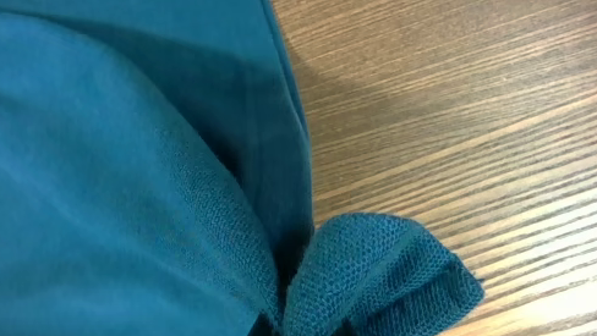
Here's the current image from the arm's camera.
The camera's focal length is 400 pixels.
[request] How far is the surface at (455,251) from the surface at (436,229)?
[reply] around 0.018 metres
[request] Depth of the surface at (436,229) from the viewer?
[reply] around 0.234 metres
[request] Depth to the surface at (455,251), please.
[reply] around 0.234 metres
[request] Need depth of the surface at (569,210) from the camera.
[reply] around 0.227 metres
